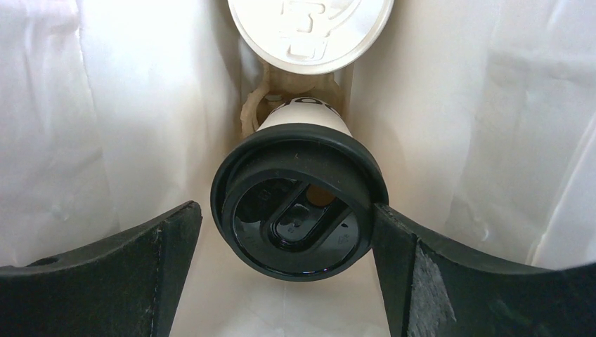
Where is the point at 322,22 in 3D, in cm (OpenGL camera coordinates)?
(1.2, 7.4, -15.1)

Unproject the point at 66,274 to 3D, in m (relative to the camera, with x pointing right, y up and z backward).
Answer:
(-0.049, -0.021, -0.063)

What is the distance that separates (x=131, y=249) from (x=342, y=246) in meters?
0.089

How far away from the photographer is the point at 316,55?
0.512ft

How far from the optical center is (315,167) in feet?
0.421

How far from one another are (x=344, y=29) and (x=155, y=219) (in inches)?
4.85

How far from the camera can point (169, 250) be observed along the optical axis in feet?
0.373

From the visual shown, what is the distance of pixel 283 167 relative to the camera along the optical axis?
0.413ft

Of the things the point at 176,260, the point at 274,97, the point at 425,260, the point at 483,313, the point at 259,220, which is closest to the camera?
the point at 483,313

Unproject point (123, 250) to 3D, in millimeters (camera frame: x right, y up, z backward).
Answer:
(-49, -22, -85)

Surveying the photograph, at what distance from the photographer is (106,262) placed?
0.076m

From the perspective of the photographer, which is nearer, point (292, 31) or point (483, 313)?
point (483, 313)

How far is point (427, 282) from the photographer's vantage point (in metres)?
0.084

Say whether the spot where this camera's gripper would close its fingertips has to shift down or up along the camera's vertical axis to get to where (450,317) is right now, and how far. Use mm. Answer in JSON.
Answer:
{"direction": "down", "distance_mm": 17}

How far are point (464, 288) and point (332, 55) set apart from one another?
0.410ft

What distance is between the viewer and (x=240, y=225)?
0.144 m

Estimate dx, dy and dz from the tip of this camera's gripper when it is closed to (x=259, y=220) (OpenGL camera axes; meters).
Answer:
(-0.010, -0.005, 0.006)

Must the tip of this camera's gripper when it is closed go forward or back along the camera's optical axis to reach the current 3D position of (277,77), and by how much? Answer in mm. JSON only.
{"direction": "forward", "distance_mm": 80}

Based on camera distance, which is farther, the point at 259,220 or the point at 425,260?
the point at 259,220

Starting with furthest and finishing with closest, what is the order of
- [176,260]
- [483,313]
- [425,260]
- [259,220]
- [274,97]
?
[274,97], [259,220], [176,260], [425,260], [483,313]

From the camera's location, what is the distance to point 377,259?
132mm

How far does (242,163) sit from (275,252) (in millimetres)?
46

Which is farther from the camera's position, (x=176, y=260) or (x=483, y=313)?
(x=176, y=260)

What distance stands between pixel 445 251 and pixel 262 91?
0.183 metres

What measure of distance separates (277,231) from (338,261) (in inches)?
1.30

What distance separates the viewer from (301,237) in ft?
0.480

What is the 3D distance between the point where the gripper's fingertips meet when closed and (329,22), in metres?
0.095
